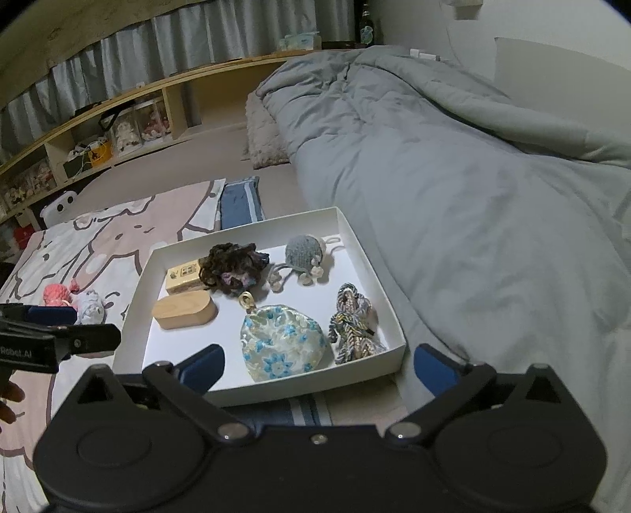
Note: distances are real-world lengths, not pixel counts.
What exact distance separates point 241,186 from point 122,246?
31.3 centimetres

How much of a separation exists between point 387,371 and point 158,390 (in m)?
0.242

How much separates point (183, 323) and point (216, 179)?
555 mm

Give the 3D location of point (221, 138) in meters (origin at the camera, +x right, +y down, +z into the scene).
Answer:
(-0.394, -0.536, 1.024)

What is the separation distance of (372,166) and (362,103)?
0.987 feet

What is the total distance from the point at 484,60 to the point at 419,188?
2.327 ft

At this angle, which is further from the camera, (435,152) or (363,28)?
(363,28)

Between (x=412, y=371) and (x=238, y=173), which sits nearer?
(x=412, y=371)

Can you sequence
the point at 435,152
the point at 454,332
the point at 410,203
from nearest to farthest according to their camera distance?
the point at 454,332
the point at 410,203
the point at 435,152

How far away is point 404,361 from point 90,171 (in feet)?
4.984

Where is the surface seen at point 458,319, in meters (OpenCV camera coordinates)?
(0.109, 0.035, 0.216)

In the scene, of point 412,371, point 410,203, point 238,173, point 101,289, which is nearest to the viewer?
point 412,371

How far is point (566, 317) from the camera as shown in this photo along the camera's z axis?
0.162 m

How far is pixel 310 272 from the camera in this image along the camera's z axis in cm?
39.2

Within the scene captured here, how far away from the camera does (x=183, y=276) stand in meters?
0.399

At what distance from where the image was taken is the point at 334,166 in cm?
51.8

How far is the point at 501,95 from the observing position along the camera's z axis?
55.2 centimetres

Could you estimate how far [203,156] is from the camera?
3.004 feet

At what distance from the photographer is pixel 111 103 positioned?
33.28 inches

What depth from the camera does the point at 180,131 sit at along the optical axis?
1.105 meters

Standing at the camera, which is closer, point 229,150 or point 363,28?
point 229,150

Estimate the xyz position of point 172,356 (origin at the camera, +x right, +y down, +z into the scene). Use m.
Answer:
(-0.187, 0.102, 0.326)

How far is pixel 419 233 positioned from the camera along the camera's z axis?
0.297m
